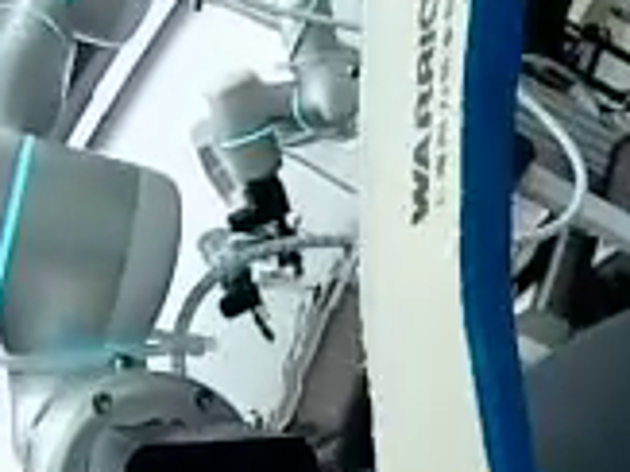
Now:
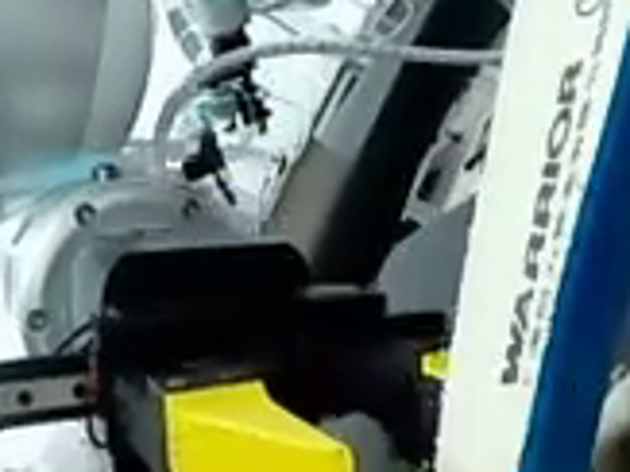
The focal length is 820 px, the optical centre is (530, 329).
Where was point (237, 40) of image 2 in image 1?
[269, 185]
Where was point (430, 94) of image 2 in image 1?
hidden
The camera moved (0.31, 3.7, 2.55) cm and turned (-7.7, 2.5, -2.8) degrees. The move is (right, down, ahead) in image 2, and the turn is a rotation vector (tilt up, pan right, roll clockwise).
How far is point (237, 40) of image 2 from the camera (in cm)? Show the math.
Same point in image 1: (269, 185)
Lens distortion: too large to triangulate
Estimated depth ≈ 129.9 cm
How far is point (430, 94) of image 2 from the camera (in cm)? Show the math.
Same point in image 1: hidden, so can't triangulate
Estimated depth ≈ 124.3 cm
